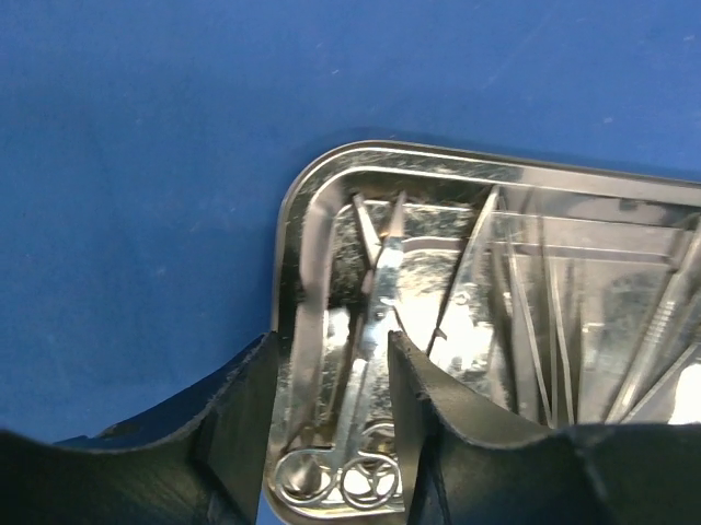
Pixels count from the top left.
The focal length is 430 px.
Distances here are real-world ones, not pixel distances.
Can you measure point <188, 36> to point <163, 244>? Answer in a sentence.
The distance of point <188, 36> from point <163, 244> is about 0.070 meters.
Please compute the straight-line distance between point <523, 39> and point <225, 223>. Answer in a sentence.
The actual distance between point <523, 39> and point <225, 223> is close to 0.133 meters.
Depth check: which is nearer the camera, point <372, 477> or point <163, 244>? Answer in a sentence.
Point <372, 477> and point <163, 244> differ in depth, and the closer of them is point <163, 244>.
What's the depth of point <188, 36> in this frame? Answer in a sentence.
The camera is separated from point <188, 36> by 0.137 meters.
